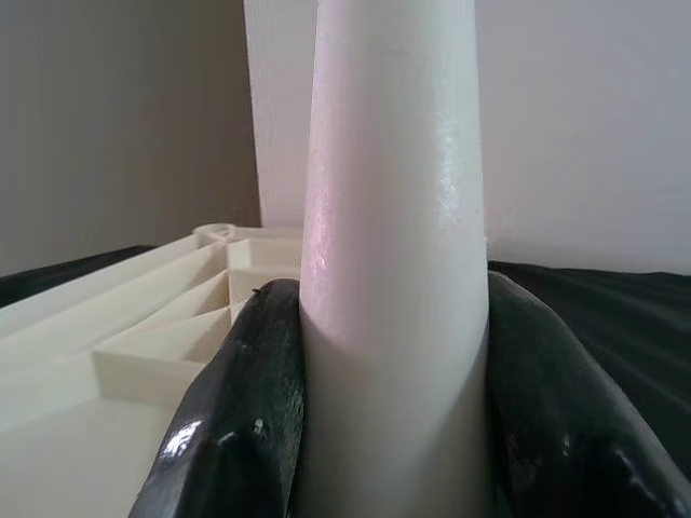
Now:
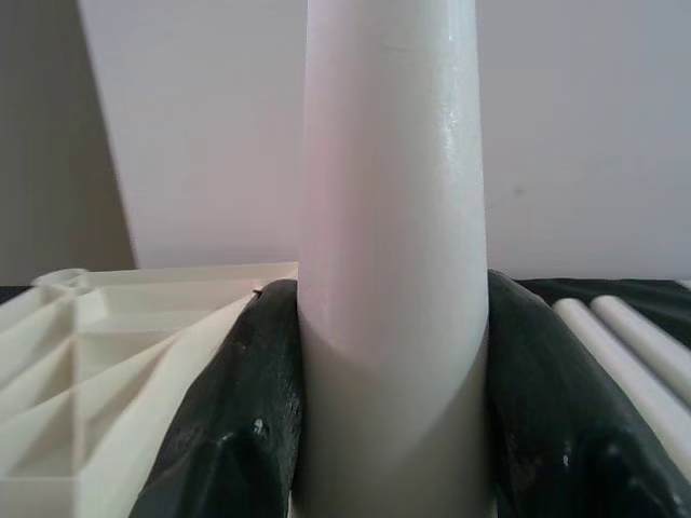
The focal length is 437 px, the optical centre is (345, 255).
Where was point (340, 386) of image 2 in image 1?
moved
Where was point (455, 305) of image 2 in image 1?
moved
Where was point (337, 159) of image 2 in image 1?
moved
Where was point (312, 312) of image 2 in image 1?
moved
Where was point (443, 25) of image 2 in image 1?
moved
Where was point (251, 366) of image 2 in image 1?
on the gripper
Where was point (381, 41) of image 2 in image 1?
moved
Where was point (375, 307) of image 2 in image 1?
moved
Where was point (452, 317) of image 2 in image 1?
moved
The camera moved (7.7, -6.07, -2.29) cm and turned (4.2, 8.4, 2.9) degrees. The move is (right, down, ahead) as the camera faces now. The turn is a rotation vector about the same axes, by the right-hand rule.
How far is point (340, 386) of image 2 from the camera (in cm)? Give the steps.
In image 1: it moved, so can't triangulate
Estimated depth ≈ 6.6 cm
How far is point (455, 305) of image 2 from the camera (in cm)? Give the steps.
In image 1: it moved, so can't triangulate
Estimated depth ≈ 6.6 cm
